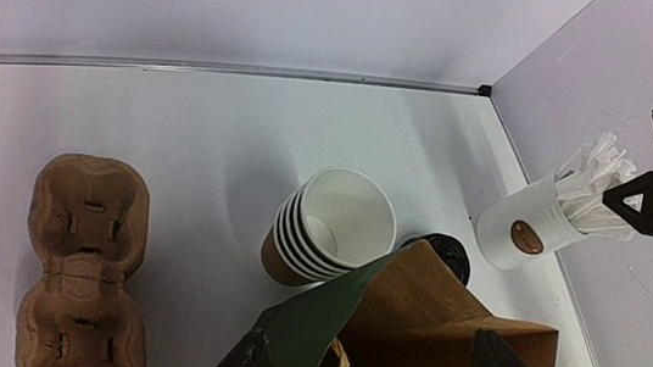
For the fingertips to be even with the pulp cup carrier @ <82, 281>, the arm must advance 118mm.
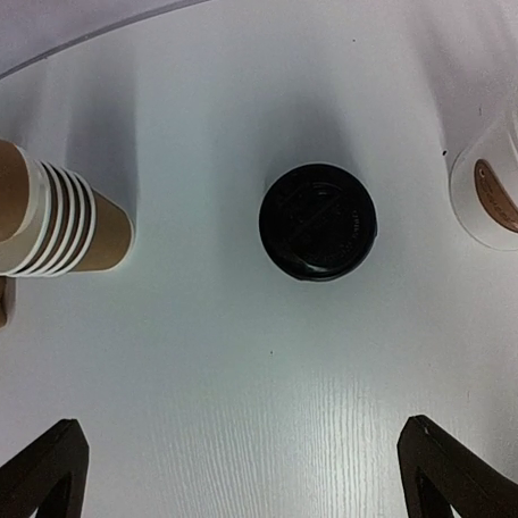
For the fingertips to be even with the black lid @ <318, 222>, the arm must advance 200mm.
